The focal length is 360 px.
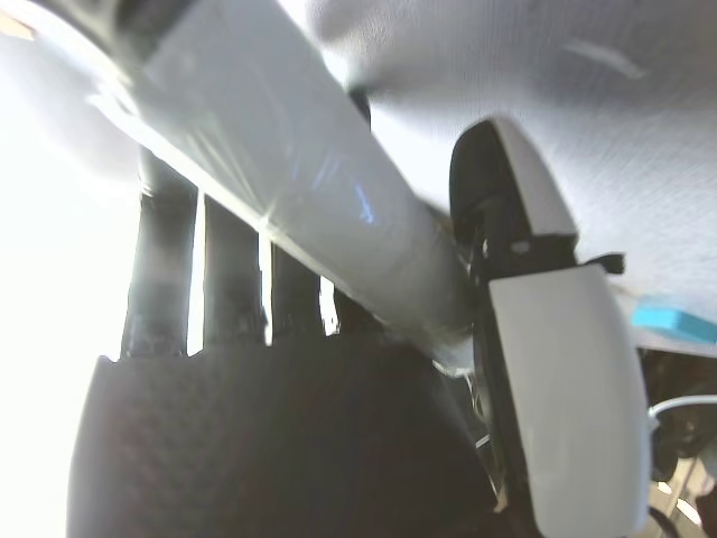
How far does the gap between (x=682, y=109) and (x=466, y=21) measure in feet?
0.203

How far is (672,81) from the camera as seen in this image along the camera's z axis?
0.083m

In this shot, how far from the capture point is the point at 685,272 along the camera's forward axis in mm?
185

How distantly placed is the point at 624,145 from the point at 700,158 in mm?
21

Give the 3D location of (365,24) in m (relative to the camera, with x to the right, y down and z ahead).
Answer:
(0.001, -0.079, 0.107)

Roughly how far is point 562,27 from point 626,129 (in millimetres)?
43

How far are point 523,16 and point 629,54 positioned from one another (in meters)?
0.027

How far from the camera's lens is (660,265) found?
0.189 metres

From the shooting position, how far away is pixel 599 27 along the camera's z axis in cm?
7.8

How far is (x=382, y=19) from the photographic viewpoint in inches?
4.05

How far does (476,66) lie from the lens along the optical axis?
0.107 m

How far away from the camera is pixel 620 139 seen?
0.111 metres

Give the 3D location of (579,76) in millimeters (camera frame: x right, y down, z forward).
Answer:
(60, -56, 94)

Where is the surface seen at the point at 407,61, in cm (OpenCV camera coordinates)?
(1.5, -7.3, 11.7)

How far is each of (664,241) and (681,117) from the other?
3.62 inches

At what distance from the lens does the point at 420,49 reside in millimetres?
109

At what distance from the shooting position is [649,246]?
0.564 feet

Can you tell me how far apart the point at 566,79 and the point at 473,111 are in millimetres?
37
